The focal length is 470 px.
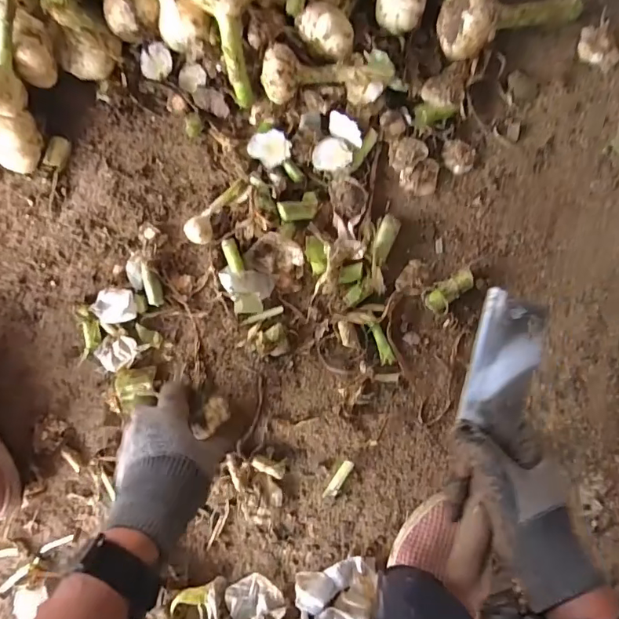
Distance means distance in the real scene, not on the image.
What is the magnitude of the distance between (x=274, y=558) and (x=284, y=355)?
0.208 meters

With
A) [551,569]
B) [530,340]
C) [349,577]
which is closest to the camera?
[551,569]

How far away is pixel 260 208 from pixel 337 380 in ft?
0.604

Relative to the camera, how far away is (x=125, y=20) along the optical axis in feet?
1.386

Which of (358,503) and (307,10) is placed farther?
(358,503)

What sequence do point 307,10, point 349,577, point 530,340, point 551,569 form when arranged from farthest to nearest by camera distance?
1. point 349,577
2. point 307,10
3. point 530,340
4. point 551,569

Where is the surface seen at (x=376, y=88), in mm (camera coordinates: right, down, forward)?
(61, -202, 434)

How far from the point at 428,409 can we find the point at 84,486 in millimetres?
359

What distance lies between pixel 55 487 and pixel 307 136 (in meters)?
0.439

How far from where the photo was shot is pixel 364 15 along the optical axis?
0.446 meters

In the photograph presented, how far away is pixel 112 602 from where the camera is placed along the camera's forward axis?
290 mm

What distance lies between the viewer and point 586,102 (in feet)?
1.482

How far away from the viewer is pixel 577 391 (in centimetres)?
45.6

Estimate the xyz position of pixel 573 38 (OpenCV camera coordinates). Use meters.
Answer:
(0.252, -0.258, 0.452)

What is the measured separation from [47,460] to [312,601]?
30.4 centimetres

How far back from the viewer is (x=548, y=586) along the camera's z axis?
313mm

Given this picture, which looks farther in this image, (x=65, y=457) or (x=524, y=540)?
(x=65, y=457)

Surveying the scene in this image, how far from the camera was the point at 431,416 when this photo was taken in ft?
1.518

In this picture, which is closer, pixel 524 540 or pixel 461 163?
pixel 524 540

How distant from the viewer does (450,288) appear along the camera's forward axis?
446mm

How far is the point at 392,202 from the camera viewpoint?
1.537ft

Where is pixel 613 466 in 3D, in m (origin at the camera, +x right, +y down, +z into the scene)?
(0.302, 0.156, 0.456)

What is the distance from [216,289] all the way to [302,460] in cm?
19.1
